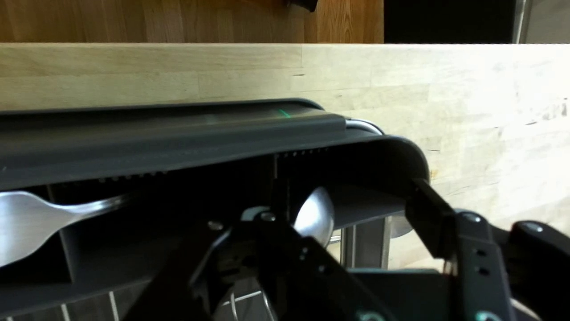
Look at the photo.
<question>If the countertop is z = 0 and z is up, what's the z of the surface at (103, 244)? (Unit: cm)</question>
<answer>11.9 cm</answer>
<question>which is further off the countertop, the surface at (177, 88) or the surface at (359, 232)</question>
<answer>the surface at (359, 232)</answer>
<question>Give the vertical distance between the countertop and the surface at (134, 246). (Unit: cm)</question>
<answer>12.6 cm</answer>
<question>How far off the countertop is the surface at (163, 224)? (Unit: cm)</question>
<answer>11.1 cm</answer>
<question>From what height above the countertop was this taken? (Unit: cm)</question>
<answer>28.7 cm</answer>
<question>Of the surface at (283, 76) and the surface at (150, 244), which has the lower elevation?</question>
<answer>the surface at (283, 76)</answer>
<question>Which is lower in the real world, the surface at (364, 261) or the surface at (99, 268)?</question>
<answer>the surface at (364, 261)</answer>
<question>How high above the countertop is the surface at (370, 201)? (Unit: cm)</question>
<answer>13.5 cm</answer>
